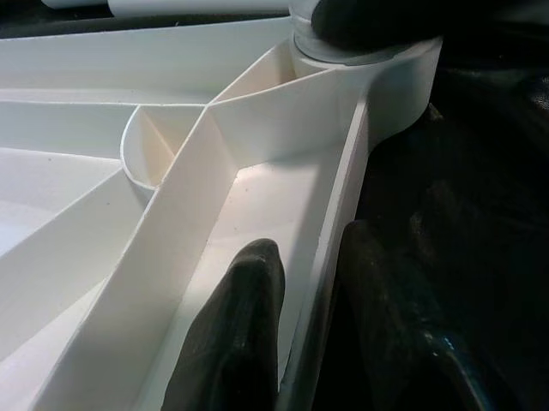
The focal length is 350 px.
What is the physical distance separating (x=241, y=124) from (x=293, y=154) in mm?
26

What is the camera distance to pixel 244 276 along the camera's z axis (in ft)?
0.24

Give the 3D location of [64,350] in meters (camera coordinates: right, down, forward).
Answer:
(-0.053, 0.036, 0.085)

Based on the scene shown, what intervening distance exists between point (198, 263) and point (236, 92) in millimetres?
75

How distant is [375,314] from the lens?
2.72 inches

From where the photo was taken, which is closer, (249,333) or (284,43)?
(249,333)

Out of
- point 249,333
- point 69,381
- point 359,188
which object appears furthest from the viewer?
point 359,188

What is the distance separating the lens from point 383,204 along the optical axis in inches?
5.18

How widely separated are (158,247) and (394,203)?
0.09 meters

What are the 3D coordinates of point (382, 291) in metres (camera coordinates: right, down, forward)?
(0.020, 0.017, 0.068)

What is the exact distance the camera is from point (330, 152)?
148 mm

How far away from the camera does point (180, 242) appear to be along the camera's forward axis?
0.411ft

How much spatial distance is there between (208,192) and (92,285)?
59 millimetres

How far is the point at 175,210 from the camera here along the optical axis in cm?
12.3

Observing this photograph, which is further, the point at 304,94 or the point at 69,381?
the point at 304,94

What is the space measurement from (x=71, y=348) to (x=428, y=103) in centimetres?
15.9

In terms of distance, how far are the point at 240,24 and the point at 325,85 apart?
7.4cm

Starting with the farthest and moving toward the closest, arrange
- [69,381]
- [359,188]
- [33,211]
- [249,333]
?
[33,211]
[359,188]
[69,381]
[249,333]

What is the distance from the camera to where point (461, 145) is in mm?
135

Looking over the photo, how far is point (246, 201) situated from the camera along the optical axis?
0.484 ft

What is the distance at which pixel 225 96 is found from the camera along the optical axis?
14.7cm

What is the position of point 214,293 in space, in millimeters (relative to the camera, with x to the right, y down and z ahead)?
(-14, 19, 72)
